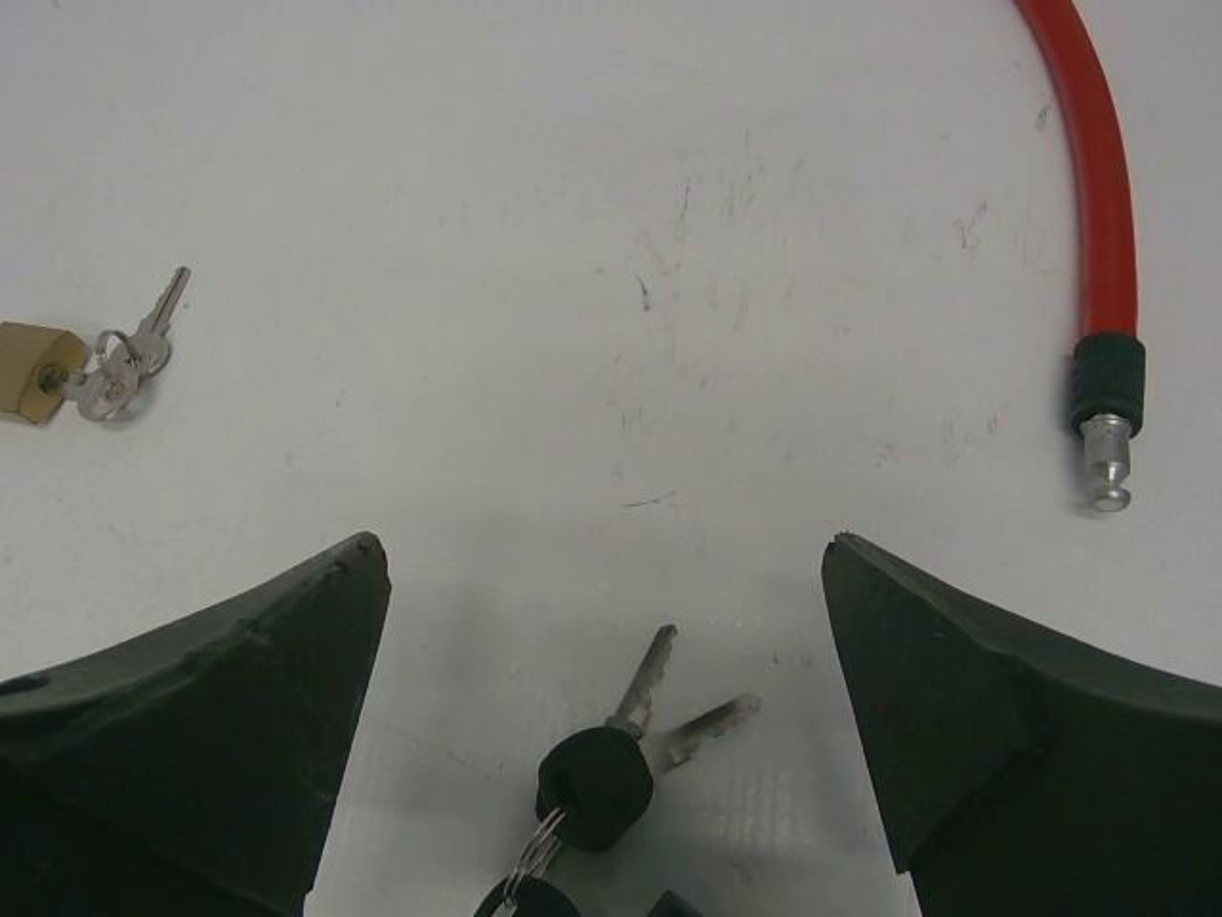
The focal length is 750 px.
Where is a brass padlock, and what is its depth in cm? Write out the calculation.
Location: (41, 358)
Edge pixels: (44, 327), (44, 421)
Size in the image = 421 - 327 = 94 px
Physical size ≈ 2.9 cm
Distance from the camera = focal length · physical size / size in the image = 750 · 2.9 / 94 = 23.1 cm
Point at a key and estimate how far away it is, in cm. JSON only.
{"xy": [596, 778], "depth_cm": 16.0}
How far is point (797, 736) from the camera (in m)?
0.172
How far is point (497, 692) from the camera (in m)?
0.181
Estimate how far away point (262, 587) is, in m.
0.111
